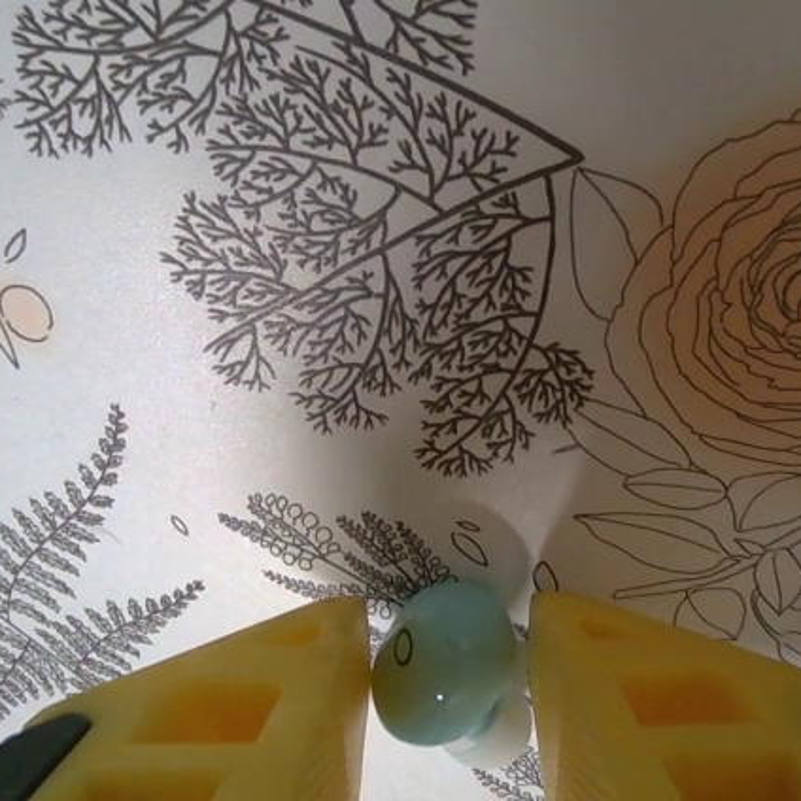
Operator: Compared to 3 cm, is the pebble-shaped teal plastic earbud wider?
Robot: no
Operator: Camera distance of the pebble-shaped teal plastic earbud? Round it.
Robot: Depth: 8 cm.
